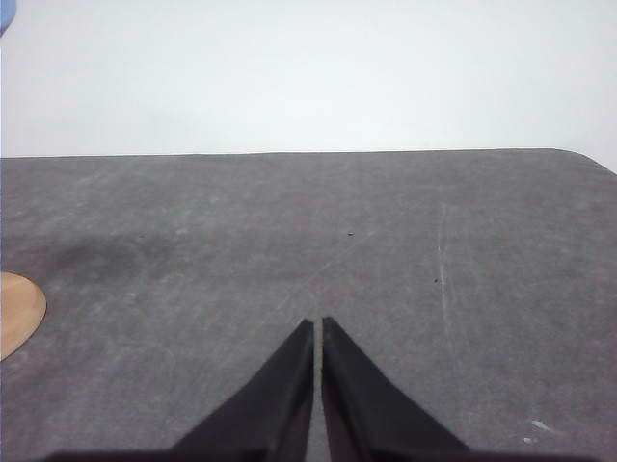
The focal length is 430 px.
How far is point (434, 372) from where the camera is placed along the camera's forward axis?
0.964 ft

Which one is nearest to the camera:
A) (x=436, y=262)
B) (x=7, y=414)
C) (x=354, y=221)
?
(x=7, y=414)

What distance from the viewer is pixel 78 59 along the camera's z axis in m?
0.667

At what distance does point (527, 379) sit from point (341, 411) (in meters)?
0.248

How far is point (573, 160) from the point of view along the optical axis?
2.179 feet

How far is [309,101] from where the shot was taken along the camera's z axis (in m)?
0.687

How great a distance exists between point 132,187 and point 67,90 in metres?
0.229

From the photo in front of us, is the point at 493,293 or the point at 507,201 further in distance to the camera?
the point at 507,201

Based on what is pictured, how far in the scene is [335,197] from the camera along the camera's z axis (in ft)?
1.832

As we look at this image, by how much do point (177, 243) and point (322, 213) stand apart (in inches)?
6.58

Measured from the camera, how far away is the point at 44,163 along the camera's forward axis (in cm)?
70.5

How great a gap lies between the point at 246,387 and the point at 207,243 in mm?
388

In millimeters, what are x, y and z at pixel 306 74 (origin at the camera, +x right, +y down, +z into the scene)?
(-17, -238, 668)

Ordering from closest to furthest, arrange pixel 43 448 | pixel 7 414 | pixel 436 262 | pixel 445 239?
1. pixel 43 448
2. pixel 7 414
3. pixel 436 262
4. pixel 445 239

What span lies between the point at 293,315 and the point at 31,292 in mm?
222

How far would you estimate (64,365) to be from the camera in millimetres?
307

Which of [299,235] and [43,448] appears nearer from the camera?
[43,448]

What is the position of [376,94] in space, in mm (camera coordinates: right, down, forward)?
(93, -210, 679)

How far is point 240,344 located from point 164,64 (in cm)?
51.3

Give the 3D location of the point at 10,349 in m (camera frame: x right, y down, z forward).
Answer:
(-0.223, 0.087, 0.317)

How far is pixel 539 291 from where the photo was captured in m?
0.371

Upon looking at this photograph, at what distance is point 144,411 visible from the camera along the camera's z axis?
270mm

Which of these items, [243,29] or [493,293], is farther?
[243,29]
